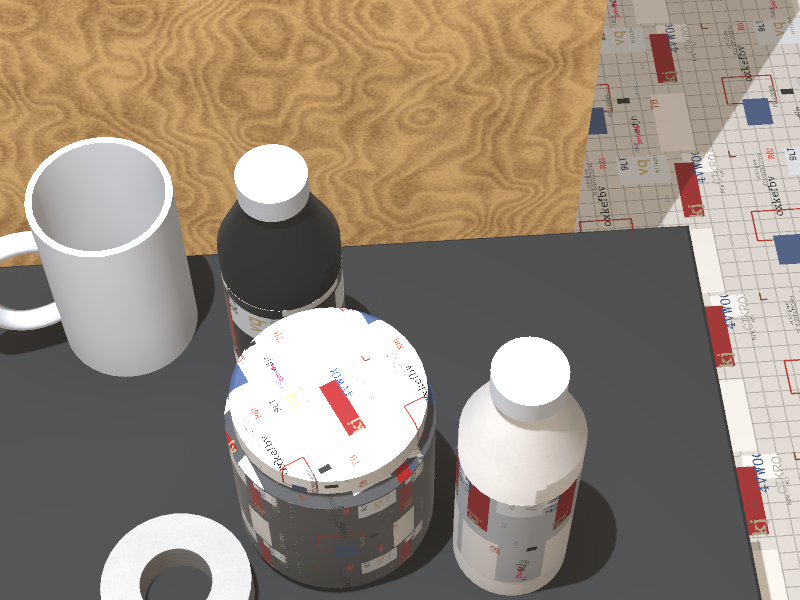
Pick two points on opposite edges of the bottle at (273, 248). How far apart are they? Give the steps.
Actual size ~ 5.2 cm
Opposite edges: (219, 258), (340, 237)
Size in pixels = sqrt((340 - 219)**2 + (258 - 237)**2) = 123 px
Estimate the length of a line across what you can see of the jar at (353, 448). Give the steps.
Actual size ~ 8.5 cm
Opposite edges: (229, 448), (434, 448)
Size in pixels = 434 - 229 = 205 px
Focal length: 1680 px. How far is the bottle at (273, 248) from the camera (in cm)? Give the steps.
Distance from the camera = focal length * actual size / size in pixels = 1680 * 5.2 / 123 = 71.0 cm
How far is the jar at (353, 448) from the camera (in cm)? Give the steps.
Distance from the camera = focal length * actual size / size in pixels = 1680 * 8.5 / 205 = 69.7 cm
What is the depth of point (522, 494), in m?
0.67
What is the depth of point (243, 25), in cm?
112.6
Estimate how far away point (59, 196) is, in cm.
77.5
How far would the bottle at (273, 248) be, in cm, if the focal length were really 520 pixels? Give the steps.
Distance from the camera = focal length * actual size / size in pixels = 520 * 5.2 / 123 = 22.0 cm
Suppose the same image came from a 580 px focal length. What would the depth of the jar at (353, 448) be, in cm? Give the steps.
Distance from the camera = focal length * actual size / size in pixels = 580 * 8.5 / 205 = 24.0 cm
